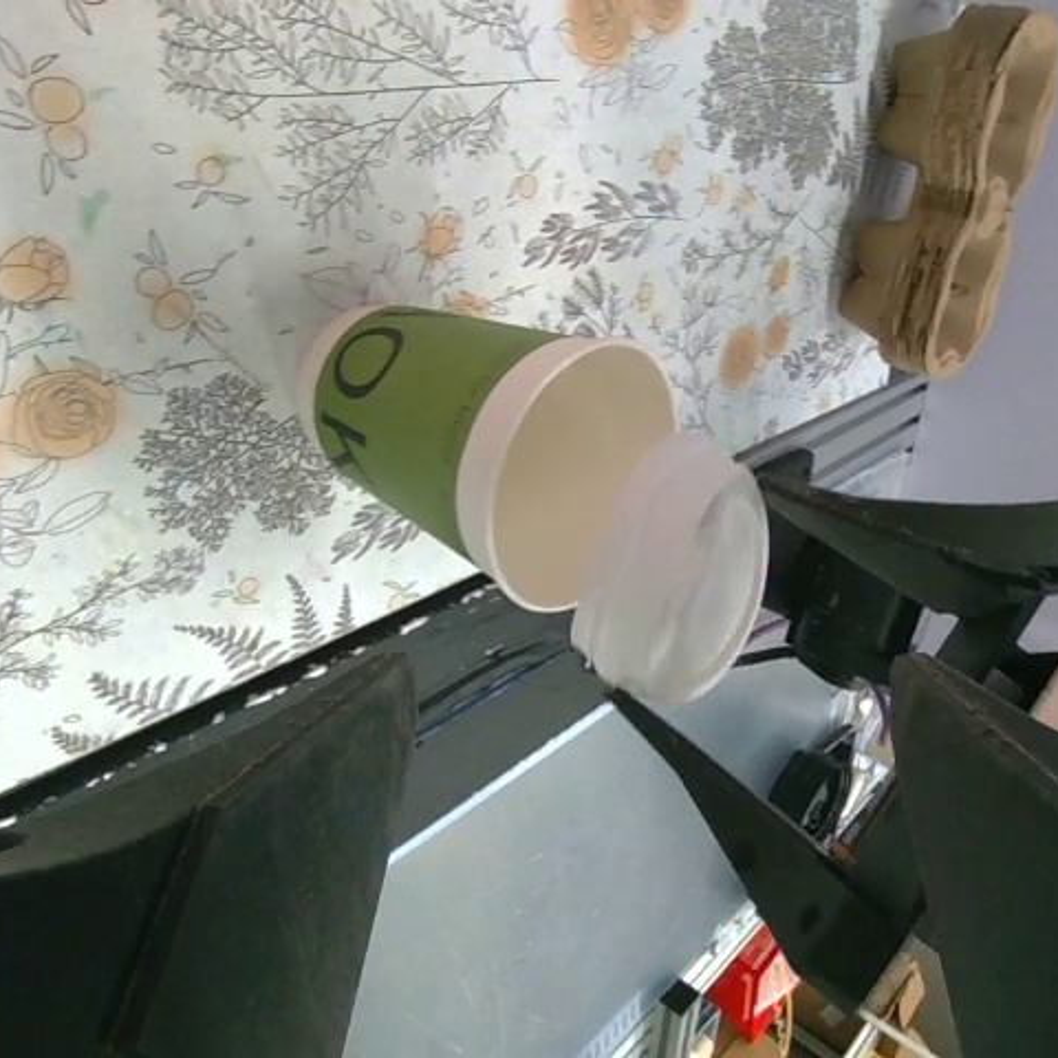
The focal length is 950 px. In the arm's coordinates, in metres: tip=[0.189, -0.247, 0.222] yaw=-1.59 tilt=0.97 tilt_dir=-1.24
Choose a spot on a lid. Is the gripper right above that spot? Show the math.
Lid: pixel (682, 556)
Going straight down, the gripper lands at: (30, 350)
Offset right in the picture ~ 0.081 m
Offset up in the picture ~ -0.047 m
Picture right, in the arm's axes = (cos(yaw), sin(yaw)) = (cos(-1.59), sin(-1.59)) = (-0.019, -1.000)
Picture up, in the arm's axes = (-sin(yaw), cos(yaw)) = (1.000, -0.019)
Move = offset right * picture right + offset up * picture up = 0.081 * (-0.019, -1.000) + (-0.047) * (1.000, -0.019) = (-0.049, -0.080) m
Goal = tip + move = (0.189, -0.247) + (-0.049, -0.080) = (0.140, -0.327) m
Distance to move = sqrt((-0.049)**2 + (-0.080)**2) = 0.094 m
Lined up (within 0.02 m)? 0.094 >= 0.02, so no
